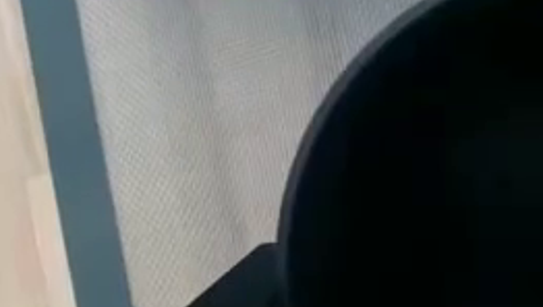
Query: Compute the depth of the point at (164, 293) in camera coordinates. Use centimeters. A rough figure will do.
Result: approximately 25 centimeters
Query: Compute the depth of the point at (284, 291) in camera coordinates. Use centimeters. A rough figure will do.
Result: approximately 9 centimeters
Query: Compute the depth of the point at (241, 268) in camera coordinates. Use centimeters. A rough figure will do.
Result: approximately 9 centimeters
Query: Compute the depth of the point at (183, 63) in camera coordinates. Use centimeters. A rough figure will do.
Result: approximately 24 centimeters
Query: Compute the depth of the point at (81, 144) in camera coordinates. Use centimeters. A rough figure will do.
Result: approximately 26 centimeters
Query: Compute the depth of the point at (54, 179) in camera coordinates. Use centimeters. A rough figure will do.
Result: approximately 27 centimeters
